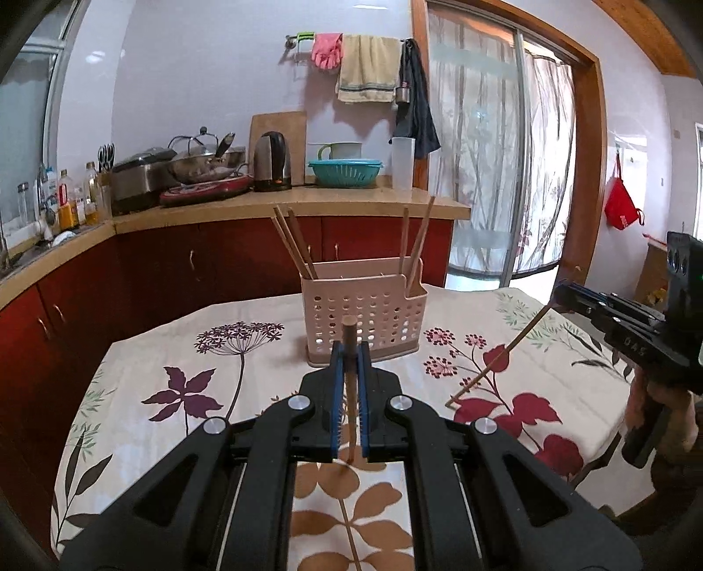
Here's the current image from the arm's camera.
(1) I'd like the distance from the camera to the teal colander at x=345, y=171.
Options: 0.510 m | 2.943 m | 0.914 m | 1.640 m
Solution: 0.914 m
(2) Does the red-cabinet counter at x=307, y=197 appear closer to the camera than the table at x=175, y=351 in this picture?
Options: No | Yes
Solution: No
(3) The pink perforated utensil holder at x=364, y=314: less than 0.19 m from camera?
Options: Yes | No
Solution: No
(4) Give me the depth of the kettle at x=273, y=162.
Options: 1.634 m | 0.863 m
Solution: 0.863 m
(5) Length of the straight line joining the table at x=175, y=351 and the kettle at x=273, y=162?
Options: 0.196 m | 0.377 m | 0.723 m | 0.102 m
Solution: 0.723 m
(6) Point x=426, y=78 and the red-cabinet counter at x=307, y=197: distance?
Options: 0.591 m | 0.839 m
Solution: 0.839 m
(7) Does point x=231, y=170 or point x=230, y=279 sit farther from the camera?
Options: point x=231, y=170 | point x=230, y=279
Solution: point x=231, y=170
